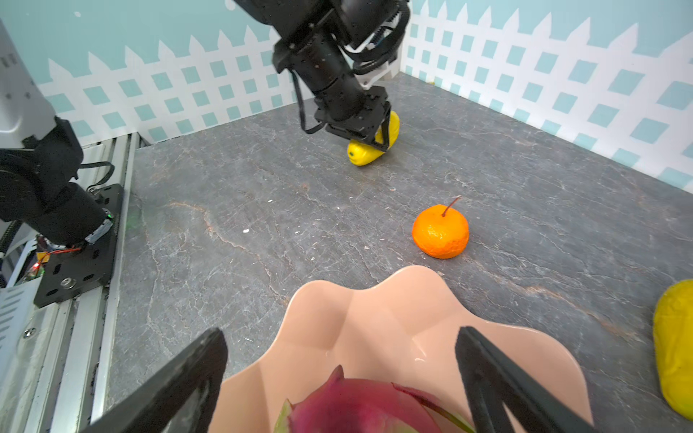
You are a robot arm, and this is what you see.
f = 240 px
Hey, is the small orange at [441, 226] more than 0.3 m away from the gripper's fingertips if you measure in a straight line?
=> no
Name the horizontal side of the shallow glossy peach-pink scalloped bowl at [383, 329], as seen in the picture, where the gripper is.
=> left
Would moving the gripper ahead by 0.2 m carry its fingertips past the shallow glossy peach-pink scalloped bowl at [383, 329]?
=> yes
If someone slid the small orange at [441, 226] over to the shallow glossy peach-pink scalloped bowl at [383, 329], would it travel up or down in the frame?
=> down
